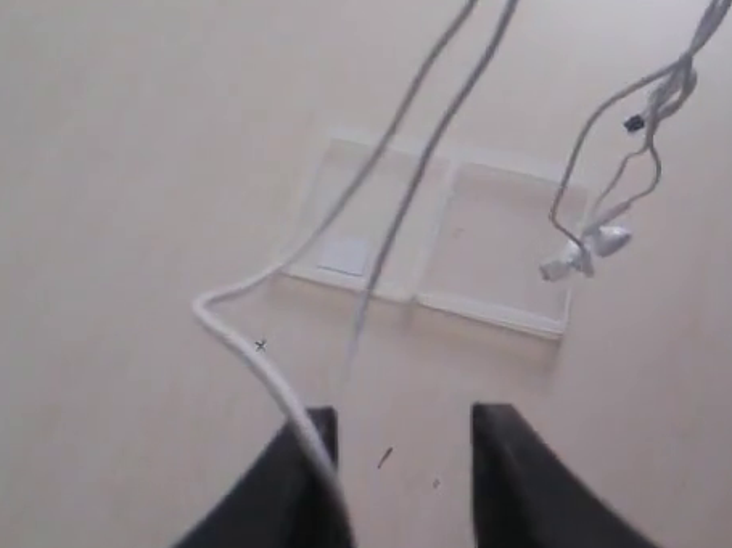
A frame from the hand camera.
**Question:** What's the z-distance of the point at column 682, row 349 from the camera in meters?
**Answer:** Roughly 0.448 m from the viewpoint.

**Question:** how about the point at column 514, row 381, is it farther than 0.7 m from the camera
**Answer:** No

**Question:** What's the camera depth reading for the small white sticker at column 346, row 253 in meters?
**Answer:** The depth is 0.516 m.

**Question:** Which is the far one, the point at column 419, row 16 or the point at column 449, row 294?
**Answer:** My answer is the point at column 419, row 16.

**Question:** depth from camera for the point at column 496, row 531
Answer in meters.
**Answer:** That's 0.101 m.

